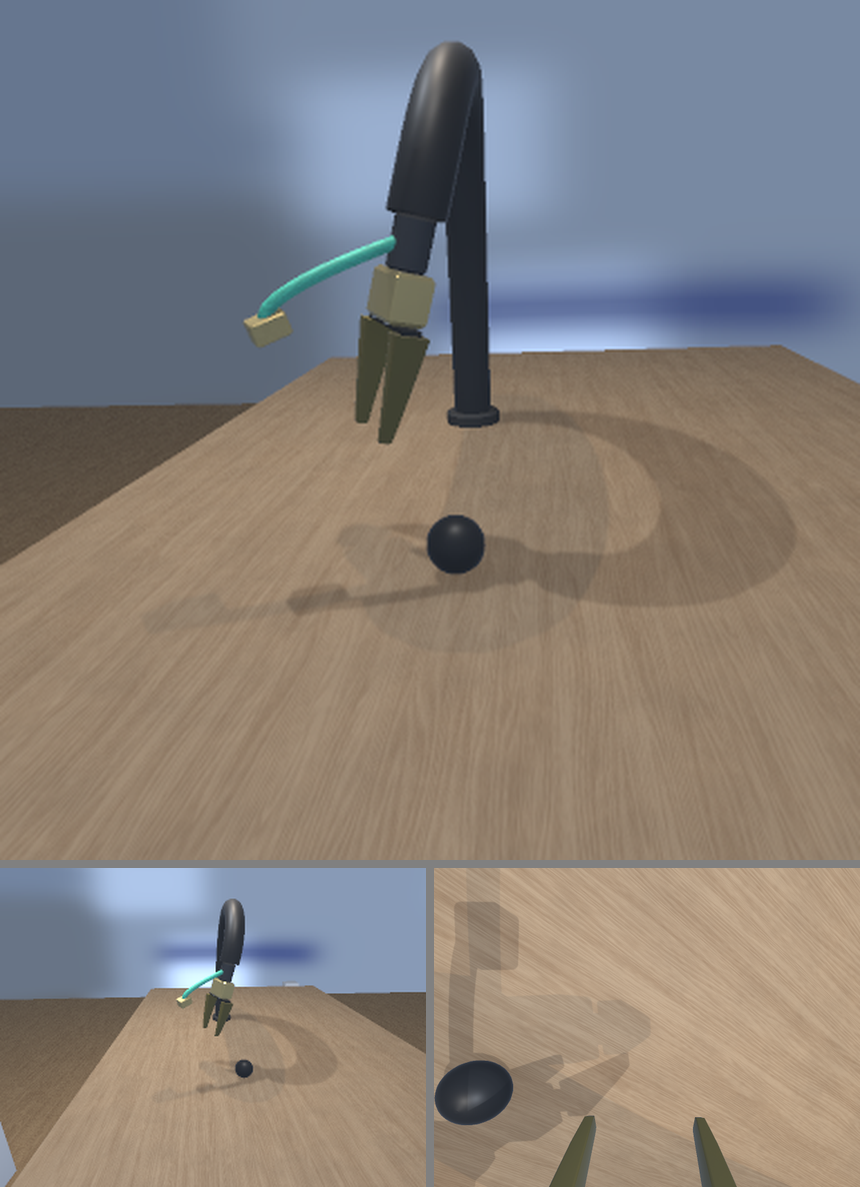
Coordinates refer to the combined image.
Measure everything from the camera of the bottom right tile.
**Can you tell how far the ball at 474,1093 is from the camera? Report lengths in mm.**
182mm.

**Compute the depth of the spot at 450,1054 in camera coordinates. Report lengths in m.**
0.220m.

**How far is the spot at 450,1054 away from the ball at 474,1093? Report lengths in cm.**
7.0cm.

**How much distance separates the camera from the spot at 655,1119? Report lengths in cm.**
27.7cm.

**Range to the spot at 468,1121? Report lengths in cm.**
18.6cm.

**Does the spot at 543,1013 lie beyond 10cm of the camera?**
Yes.

